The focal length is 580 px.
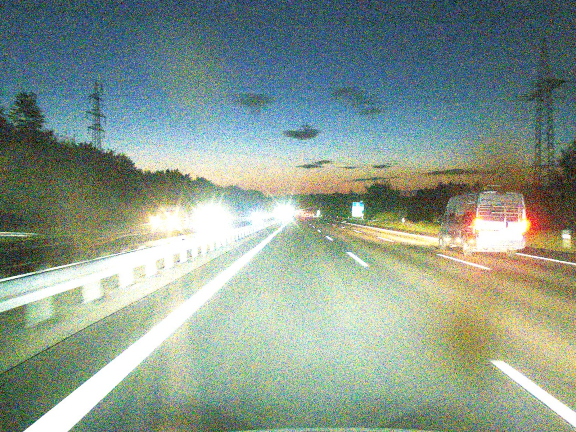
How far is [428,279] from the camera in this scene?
1404cm

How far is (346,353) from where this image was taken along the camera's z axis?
6395mm

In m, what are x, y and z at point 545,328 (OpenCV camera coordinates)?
(3.61, 1.51, 8.03)

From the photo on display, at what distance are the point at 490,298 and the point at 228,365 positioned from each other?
6.71m

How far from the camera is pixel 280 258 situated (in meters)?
20.2

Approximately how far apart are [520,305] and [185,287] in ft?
21.5

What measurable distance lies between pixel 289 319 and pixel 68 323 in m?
3.10

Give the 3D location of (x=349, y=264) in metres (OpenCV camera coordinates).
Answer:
(1.96, 1.45, 18.34)

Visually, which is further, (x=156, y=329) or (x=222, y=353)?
(x=156, y=329)

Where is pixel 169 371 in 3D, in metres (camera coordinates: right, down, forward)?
(-1.16, 1.46, 5.78)

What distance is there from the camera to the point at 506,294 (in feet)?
38.0

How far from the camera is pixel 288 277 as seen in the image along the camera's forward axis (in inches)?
555

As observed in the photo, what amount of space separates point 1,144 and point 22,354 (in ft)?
162

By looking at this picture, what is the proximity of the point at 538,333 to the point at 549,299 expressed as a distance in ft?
12.3

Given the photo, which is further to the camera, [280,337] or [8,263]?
[8,263]

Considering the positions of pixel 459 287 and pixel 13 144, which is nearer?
pixel 459 287

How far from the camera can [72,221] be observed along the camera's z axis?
68.2 metres

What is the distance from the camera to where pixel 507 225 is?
819 inches

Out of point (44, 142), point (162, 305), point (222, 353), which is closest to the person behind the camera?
point (222, 353)

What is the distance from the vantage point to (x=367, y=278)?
45.9 ft

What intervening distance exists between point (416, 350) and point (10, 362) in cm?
434

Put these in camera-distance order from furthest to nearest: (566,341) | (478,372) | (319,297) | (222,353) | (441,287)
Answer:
1. (441,287)
2. (319,297)
3. (566,341)
4. (222,353)
5. (478,372)

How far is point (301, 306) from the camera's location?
970 cm
